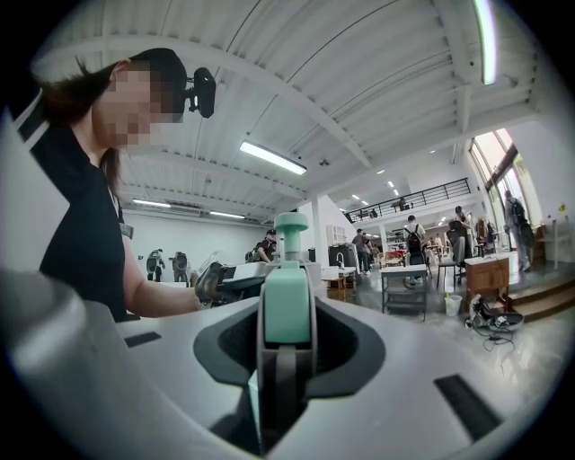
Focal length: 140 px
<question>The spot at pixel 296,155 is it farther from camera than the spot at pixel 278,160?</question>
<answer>Yes</answer>
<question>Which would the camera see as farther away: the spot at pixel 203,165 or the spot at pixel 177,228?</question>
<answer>spot at pixel 177,228</answer>
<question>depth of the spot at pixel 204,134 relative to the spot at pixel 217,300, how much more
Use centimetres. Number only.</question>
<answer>141</answer>
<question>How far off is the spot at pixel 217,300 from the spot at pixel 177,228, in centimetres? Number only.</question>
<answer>547</answer>
